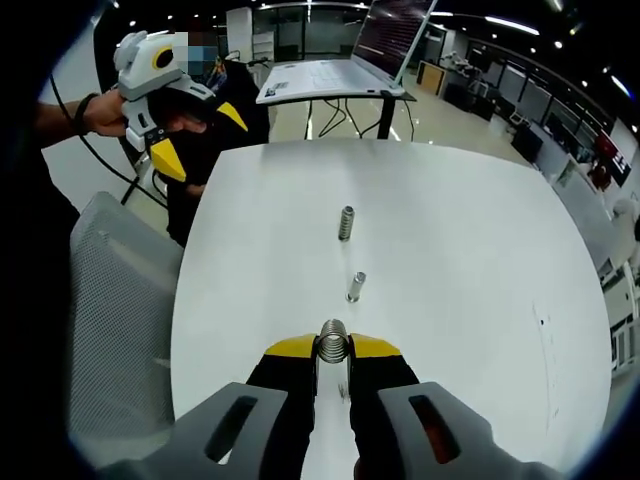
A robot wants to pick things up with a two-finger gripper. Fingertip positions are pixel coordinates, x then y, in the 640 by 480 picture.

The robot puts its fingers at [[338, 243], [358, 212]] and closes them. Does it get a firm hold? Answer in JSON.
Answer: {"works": true}

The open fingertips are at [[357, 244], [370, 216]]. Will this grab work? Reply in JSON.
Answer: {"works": false, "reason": "slips"}

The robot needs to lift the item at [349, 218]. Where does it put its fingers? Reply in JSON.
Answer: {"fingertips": [[335, 227], [355, 222]]}

